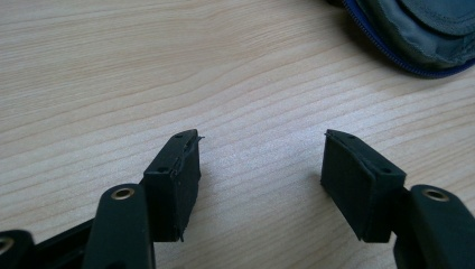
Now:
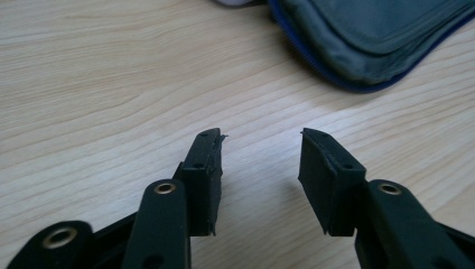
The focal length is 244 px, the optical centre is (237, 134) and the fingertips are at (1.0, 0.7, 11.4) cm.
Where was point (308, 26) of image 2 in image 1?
[377, 4]
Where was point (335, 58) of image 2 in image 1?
[406, 39]
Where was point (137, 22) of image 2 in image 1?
[191, 1]
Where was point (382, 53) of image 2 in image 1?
[457, 35]
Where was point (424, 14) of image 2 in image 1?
out of view
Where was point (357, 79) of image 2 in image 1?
[430, 61]
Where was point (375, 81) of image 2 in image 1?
[449, 64]
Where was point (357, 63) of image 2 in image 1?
[429, 45]
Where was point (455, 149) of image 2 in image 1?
out of view
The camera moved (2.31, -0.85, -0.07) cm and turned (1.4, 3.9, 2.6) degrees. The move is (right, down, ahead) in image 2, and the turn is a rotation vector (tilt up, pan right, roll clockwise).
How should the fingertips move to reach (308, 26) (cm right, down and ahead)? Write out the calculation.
Same point in image 1: (377, 4)
Lens distortion: small
Corrected for the turn = (377, 4) rotated by (-1.4, -3.9, -2.6) degrees = (349, 10)
Shift in x = 349 - 308 = 41 px
Pixels from centre = 349 - 237 = 112 px
Depth = (focal length * move right - pixels from centre * move ahead) / shift = (244 * 2.31 - 112 * (-0.07)) / 41 = (563.64 - (-7.84)) / 41 = 571.48 / 41 = 13.9 cm
Right of the camera = (x - centre x) * depth / focal length = (308 - 237) * 13.9 / 244 = 4.0 cm
Down from the camera = (y - centre y) * depth / focal length = (26 - 134) * 13.9 / 244 = -6.2 cm
From the fingertips = (right, down, depth) - fingertips = (4.0, -6.2, 13.9) - (1.0, 0.7, 11.4) = (3.0, -6.9, 2.5) cm
Would closing now pinch that exact spot? no
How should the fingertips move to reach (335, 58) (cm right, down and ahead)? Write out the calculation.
Same point in image 1: (406, 39)
Lens distortion: small
Corrected for the turn = (406, 39) rotated by (-1.4, -3.9, -2.6) degrees = (377, 43)
Shift in x = 377 - 335 = 42 px
Pixels from centre = 377 - 237 = 140 px
Depth = (focal length * move right - pixels from centre * move ahead) / shift = (244 * 2.31 - 140 * (-0.07)) / 42 = (563.64 - (-9.8)) / 42 = 573.44 / 42 = 13.7 cm
Right of the camera = (x - centre x) * depth / focal length = (335 - 237) * 13.7 / 244 = 5.5 cm
Down from the camera = (y - centre y) * depth / focal length = (58 - 134) * 13.7 / 244 = -4.3 cm
From the fingertips = (right, down, depth) - fingertips = (5.5, -4.3, 13.7) - (1.0, 0.7, 11.4) = (4.5, -5.0, 2.3) cm
Would closing now pinch that exact spot? no
